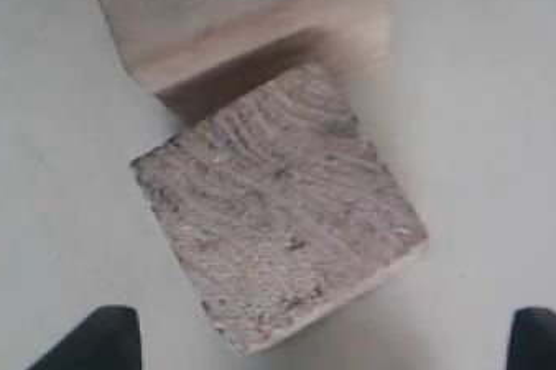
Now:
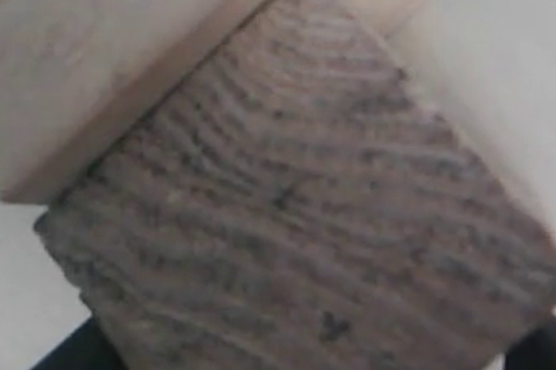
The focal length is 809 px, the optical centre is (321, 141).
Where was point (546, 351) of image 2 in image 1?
on the gripper
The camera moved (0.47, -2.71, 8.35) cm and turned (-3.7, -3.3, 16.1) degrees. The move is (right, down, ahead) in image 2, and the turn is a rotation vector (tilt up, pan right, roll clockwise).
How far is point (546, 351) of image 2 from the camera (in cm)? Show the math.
Match in image 1: it moves with the camera, so can't triangulate
Depth: about 10.2 cm
